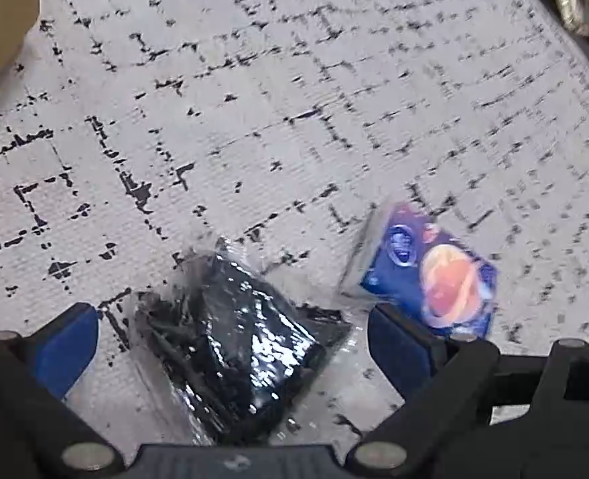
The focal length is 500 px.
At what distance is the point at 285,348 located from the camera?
16.2cm

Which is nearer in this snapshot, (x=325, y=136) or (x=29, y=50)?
(x=29, y=50)

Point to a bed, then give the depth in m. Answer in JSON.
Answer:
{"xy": [274, 26], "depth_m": 0.260}

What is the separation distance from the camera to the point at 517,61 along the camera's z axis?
0.385 m

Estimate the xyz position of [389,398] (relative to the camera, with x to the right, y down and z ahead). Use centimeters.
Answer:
(4.0, 6.6, 19.8)

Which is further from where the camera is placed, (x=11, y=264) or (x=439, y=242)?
(x=439, y=242)

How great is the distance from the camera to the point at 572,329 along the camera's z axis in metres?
0.264

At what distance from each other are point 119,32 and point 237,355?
167 mm

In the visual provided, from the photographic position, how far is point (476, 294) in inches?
8.54

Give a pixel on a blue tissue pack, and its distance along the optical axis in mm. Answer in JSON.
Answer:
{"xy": [431, 275], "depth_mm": 210}

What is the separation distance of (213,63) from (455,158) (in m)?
0.149

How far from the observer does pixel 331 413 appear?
18.5 cm

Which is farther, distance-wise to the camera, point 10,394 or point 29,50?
point 29,50

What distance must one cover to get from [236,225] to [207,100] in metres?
0.062

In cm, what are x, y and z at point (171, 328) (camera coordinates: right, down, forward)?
(-4.0, 3.0, 15.8)

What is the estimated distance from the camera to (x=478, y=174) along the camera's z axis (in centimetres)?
28.4

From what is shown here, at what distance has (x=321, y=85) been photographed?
0.837 feet

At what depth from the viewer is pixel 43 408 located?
0.226ft

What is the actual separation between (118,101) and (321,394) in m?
0.150
